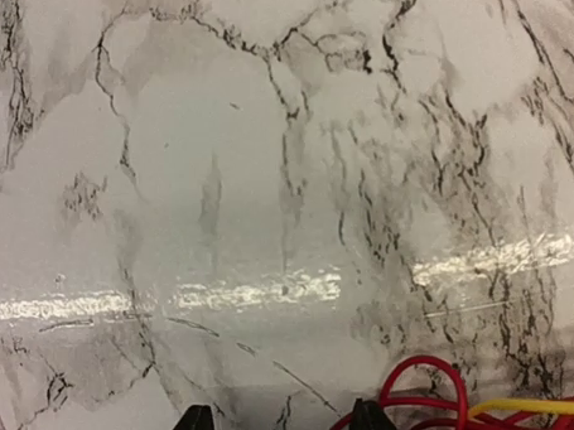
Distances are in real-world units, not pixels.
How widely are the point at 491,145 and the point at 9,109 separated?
156 mm

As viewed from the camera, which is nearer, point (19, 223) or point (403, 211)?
point (403, 211)

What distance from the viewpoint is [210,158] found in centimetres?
11.3

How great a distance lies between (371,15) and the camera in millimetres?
109

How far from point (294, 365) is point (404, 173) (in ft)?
0.175

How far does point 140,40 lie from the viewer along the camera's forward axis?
0.123m

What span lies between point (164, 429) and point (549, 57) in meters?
0.145

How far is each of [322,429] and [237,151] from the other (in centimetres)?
7.4

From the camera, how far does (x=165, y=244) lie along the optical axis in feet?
0.369

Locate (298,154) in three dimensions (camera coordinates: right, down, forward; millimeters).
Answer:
(3, -15, 108)

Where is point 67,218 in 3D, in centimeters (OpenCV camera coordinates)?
(-6.6, 0.1, 12.0)

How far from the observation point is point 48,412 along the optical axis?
11.4 centimetres

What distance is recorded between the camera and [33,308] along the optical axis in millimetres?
120

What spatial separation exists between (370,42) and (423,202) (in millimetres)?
45

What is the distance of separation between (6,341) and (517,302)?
152 mm

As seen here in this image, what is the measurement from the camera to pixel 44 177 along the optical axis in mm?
124

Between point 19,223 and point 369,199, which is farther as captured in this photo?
point 19,223

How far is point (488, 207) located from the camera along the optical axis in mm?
97

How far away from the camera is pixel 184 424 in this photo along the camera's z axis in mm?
82

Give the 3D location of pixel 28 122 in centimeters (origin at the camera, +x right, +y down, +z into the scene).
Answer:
(-8.9, -3.1, 12.9)
